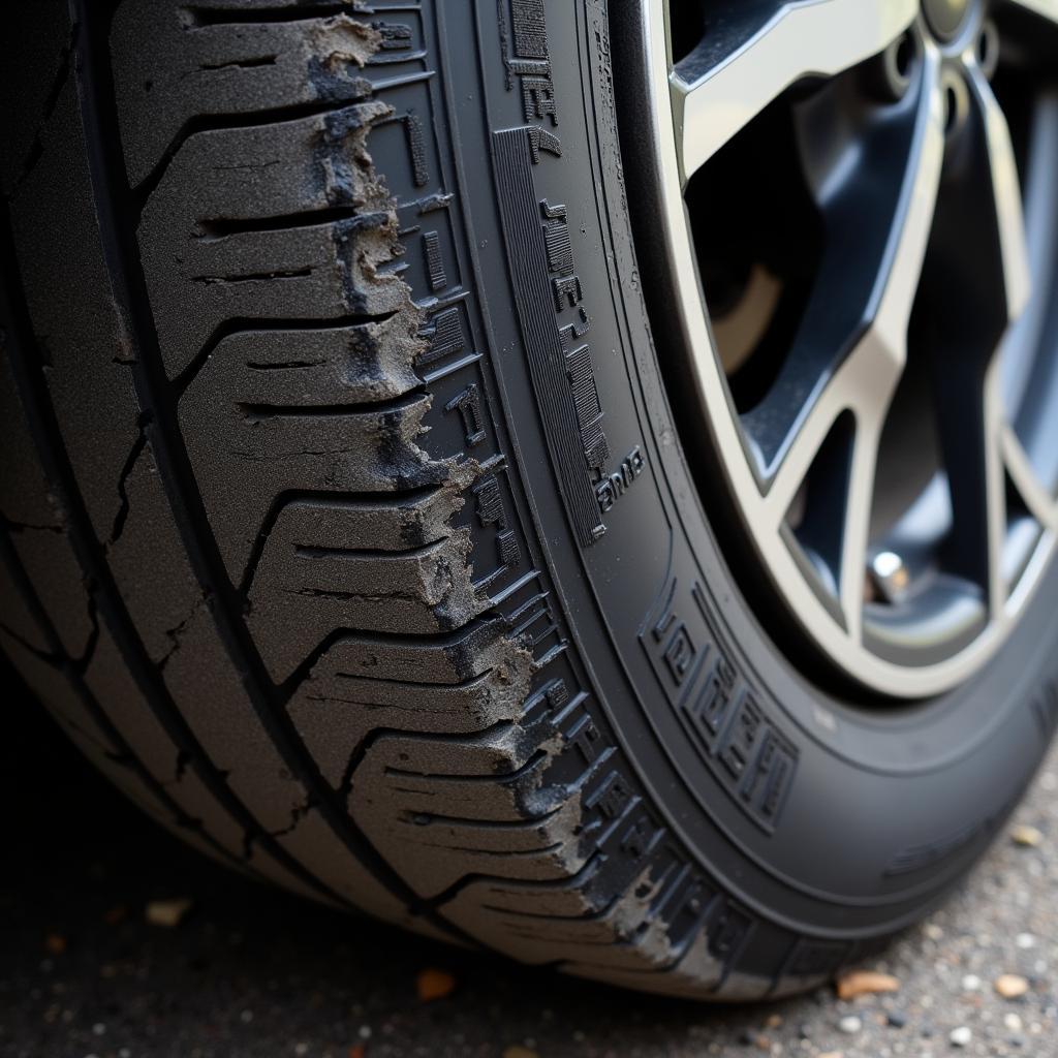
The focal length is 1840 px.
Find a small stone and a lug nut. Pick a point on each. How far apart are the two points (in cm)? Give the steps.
Small stone: pixel (866, 984), depth ≈ 63.2 cm
Lug nut: pixel (893, 69), depth ≈ 60.6 cm
Offset across the image ≈ 30.8 cm
Depth offset = 63.2 − 60.6 = 2.6 cm
Total distance = √(offset across the image² + depth offset²) = √(30.8² + 2.6²) = 30.9 cm
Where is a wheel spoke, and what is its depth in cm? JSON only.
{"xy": [872, 364], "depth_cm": 60.3}
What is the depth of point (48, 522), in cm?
48.0
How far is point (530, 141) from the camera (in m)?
0.47
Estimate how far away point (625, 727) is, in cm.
51.0
